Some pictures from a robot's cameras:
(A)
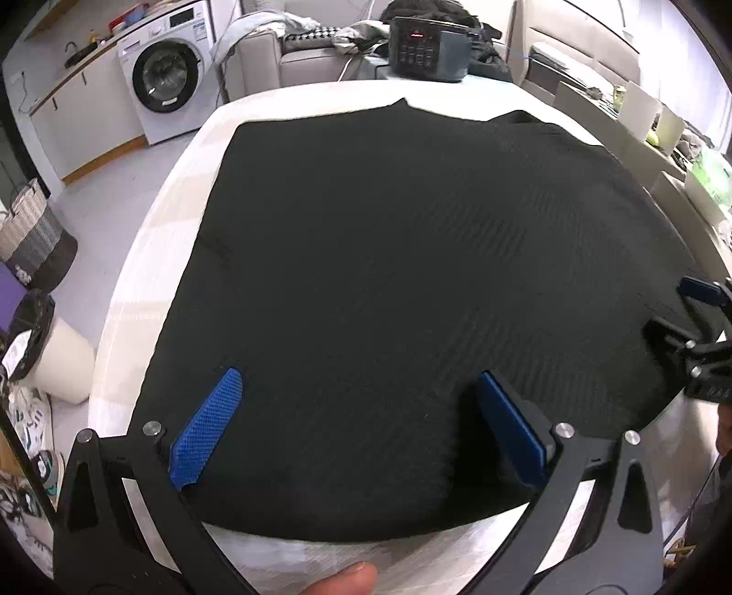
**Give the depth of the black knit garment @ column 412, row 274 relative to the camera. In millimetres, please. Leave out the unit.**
154

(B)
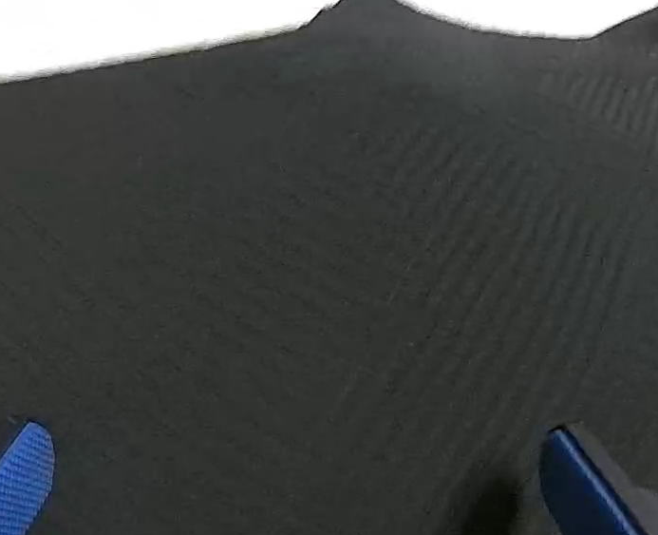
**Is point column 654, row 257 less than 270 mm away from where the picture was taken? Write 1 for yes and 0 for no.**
1

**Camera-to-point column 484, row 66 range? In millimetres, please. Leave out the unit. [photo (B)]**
202

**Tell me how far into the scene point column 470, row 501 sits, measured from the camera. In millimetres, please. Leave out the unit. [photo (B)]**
122

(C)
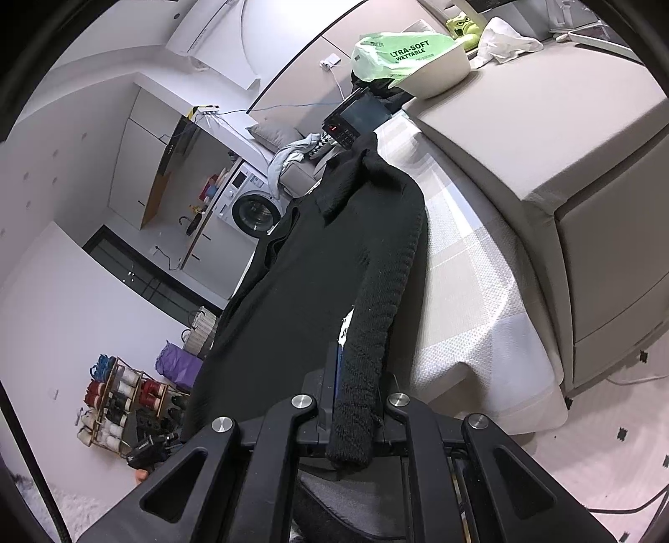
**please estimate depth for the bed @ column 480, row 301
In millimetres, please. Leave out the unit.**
140

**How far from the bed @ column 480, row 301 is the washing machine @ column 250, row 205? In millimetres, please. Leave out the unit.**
2462

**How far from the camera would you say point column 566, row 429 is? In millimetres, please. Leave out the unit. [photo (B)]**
110

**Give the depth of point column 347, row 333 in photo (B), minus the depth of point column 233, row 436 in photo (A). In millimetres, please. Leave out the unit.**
36

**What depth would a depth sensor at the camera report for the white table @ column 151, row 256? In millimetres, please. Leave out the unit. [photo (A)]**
176

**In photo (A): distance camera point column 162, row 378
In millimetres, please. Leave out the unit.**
117

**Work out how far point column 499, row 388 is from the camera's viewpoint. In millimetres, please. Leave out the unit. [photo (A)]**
97

